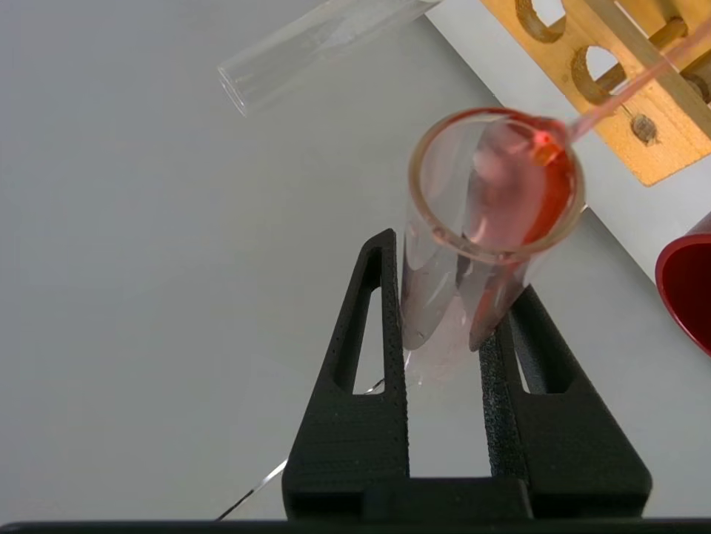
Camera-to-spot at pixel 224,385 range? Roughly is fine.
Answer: about 35cm
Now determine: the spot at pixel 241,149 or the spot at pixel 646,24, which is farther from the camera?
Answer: the spot at pixel 241,149
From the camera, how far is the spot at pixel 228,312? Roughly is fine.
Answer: about 36cm
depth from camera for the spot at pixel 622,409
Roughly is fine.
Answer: about 35cm
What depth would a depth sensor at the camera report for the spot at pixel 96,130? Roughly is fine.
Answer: about 37cm
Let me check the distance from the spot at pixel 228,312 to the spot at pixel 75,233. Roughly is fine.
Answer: about 12cm
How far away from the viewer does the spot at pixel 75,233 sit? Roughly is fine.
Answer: about 36cm
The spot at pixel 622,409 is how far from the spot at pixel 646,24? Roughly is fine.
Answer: about 27cm
